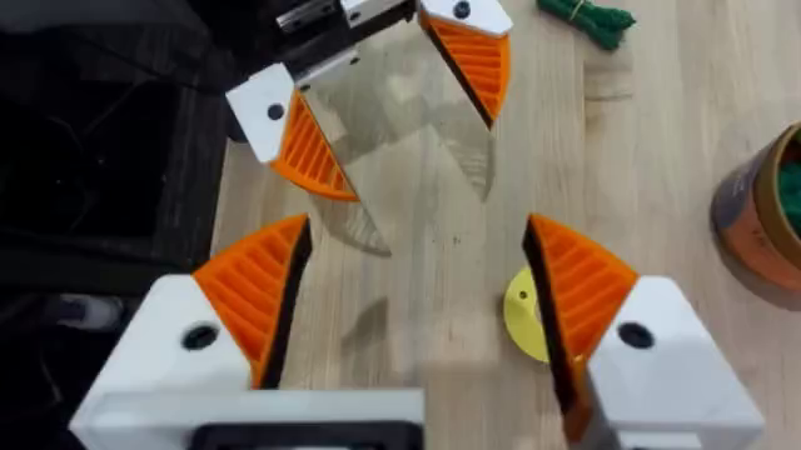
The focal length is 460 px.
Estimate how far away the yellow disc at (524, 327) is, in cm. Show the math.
Real span ≈ 6.8 cm
Edges: (514, 276), (530, 356)
Apparent span = √((530 - 514)² + (356 - 276)²) = 82 px
Distance from the camera = focal length × real span / apparent span = 460 × 6.8 / 82 = 38.1 cm
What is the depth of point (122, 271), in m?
0.300
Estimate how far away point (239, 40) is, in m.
0.294
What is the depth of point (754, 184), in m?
0.344
